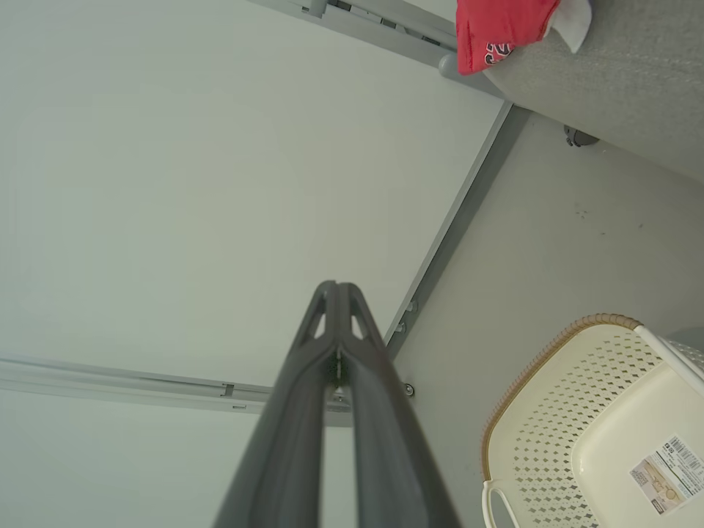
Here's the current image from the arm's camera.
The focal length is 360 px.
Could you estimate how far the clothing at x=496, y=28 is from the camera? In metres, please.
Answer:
0.243 metres
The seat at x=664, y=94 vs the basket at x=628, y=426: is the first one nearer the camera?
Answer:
yep
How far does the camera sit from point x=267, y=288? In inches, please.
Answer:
35.3 inches
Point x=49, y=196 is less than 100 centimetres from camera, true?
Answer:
yep
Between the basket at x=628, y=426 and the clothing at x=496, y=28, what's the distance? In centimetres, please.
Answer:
49.9 centimetres
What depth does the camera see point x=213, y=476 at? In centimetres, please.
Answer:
80.9 centimetres
